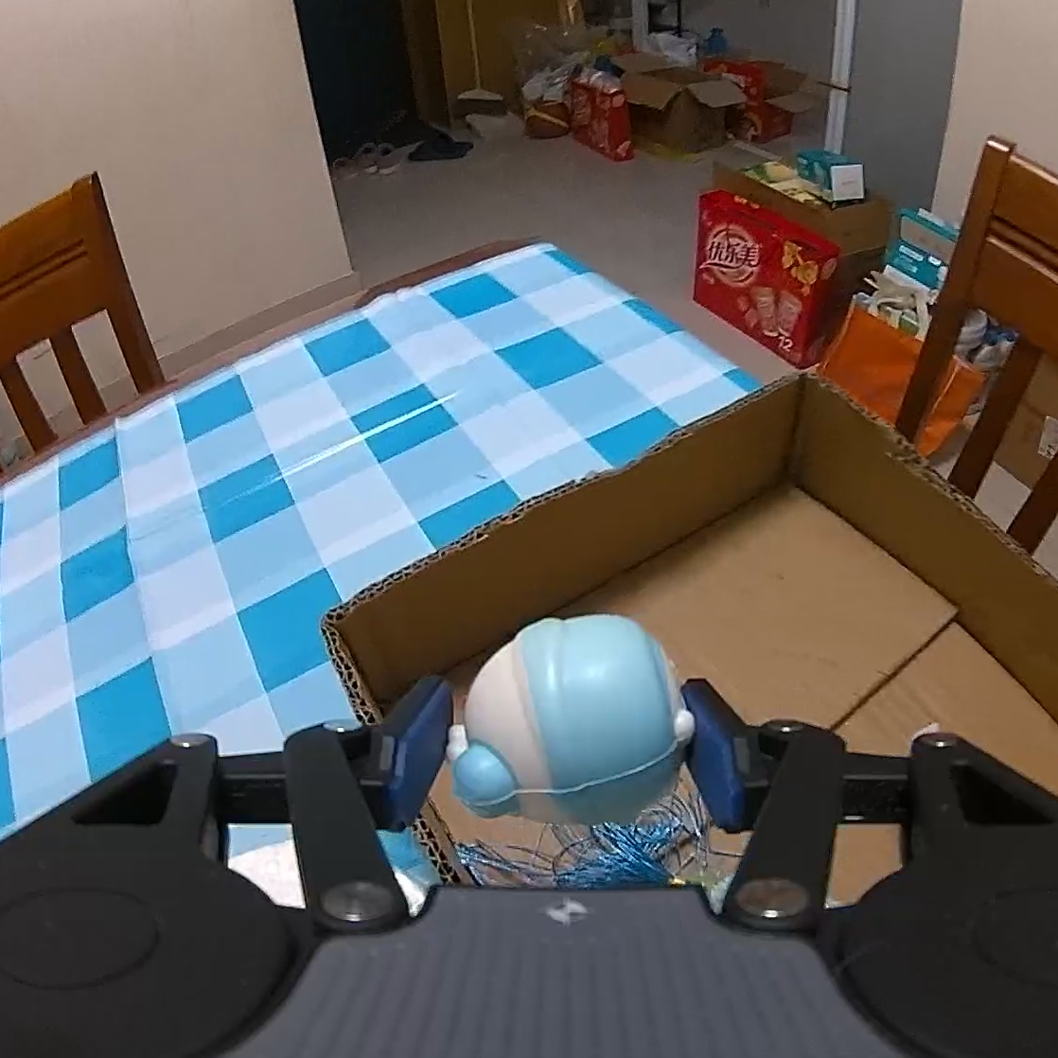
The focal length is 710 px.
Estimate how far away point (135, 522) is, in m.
0.387
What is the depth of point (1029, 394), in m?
1.254
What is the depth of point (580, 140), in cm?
287.8
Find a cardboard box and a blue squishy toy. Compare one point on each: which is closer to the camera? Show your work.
Cardboard box: at (765, 272), depth ≈ 158.4 cm
Blue squishy toy: at (575, 729), depth ≈ 12.1 cm
Comparison: 12.1 < 158.4
Closer to the camera: blue squishy toy
